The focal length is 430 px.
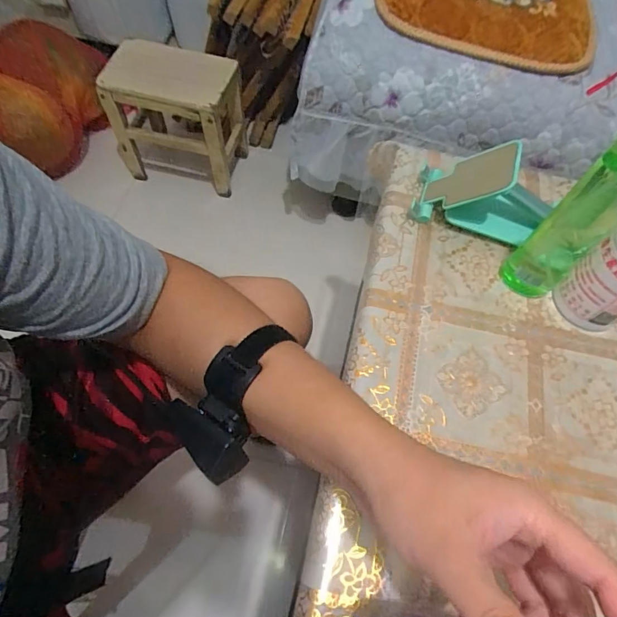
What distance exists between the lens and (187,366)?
12.95 inches

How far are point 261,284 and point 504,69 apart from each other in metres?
0.59

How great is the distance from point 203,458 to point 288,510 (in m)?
0.56

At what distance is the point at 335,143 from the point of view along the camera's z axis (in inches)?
33.16

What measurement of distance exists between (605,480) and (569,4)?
2.667ft

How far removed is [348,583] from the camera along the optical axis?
29.7cm

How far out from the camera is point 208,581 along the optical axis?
0.75m

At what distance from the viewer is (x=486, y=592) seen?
0.616ft

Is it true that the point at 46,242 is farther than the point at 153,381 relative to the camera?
No

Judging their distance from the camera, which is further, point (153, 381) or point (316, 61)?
point (316, 61)

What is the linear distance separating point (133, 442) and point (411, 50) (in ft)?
2.36

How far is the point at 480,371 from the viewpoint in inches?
14.49

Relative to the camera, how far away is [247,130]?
1.13 metres

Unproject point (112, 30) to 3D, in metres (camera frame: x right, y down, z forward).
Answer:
(-0.536, -0.758, 1.173)

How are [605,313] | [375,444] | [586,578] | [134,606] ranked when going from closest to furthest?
[586,578] → [375,444] → [605,313] → [134,606]

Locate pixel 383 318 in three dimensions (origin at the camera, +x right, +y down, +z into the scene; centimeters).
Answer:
(6.8, 0.9, 38.8)

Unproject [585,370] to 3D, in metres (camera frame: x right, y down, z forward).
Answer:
(0.240, 0.053, 0.373)

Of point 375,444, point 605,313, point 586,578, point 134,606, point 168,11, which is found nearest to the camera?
point 586,578

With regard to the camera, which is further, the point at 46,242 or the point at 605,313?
the point at 605,313

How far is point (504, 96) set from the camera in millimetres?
715

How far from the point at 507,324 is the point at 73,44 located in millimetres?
1263

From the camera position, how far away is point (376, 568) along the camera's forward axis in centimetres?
30.1

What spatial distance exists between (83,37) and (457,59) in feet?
3.43
